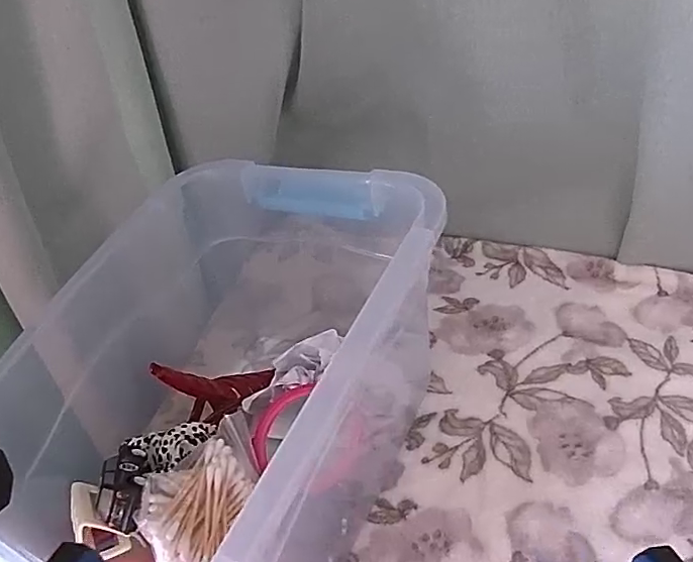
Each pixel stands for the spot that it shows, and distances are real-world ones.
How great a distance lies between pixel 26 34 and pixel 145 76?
0.105 meters

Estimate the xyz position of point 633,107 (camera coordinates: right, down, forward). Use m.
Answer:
(0.200, -0.128, 0.394)

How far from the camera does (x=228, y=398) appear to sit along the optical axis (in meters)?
0.424

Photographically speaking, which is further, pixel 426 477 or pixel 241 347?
pixel 241 347

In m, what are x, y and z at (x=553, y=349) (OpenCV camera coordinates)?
(0.159, 0.051, 0.458)

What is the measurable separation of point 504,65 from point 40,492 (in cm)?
41.4

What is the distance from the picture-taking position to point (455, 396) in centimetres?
44.4

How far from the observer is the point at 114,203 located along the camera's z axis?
45.6 cm

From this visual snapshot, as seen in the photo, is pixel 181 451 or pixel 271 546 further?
pixel 181 451

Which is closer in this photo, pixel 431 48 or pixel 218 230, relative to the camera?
pixel 431 48

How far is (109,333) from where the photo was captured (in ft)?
1.286

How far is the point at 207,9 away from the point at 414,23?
15.2cm

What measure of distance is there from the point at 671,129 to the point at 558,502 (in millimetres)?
264

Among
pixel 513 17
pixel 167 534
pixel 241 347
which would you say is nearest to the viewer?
pixel 167 534

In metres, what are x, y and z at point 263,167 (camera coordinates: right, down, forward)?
(-0.056, -0.077, 0.415)

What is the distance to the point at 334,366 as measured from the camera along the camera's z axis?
273 mm

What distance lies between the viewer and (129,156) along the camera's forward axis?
447 millimetres

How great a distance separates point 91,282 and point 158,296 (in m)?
0.066

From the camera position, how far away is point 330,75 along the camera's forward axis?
468 mm

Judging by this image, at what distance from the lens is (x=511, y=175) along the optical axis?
48.0cm

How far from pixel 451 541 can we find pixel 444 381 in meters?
0.130

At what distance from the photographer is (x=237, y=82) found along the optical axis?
46.9cm

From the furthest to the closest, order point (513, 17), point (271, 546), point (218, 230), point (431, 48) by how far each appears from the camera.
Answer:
point (218, 230), point (431, 48), point (513, 17), point (271, 546)
